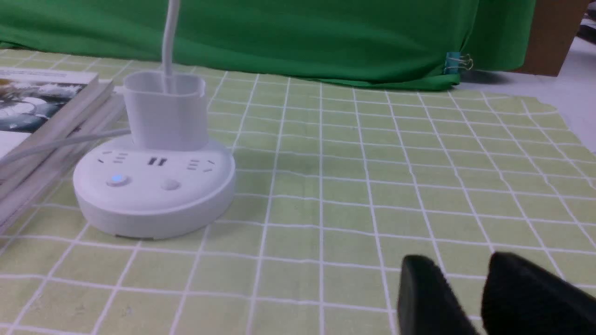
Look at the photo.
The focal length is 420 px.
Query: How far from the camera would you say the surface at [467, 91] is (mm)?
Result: 667 mm
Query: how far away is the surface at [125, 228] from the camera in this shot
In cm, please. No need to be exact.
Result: 33 cm
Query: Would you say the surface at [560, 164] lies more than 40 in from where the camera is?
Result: no
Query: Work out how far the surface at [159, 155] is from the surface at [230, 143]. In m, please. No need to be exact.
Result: 0.11 m
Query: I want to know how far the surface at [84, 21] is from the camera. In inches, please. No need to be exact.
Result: 25 in
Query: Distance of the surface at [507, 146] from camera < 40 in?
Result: yes
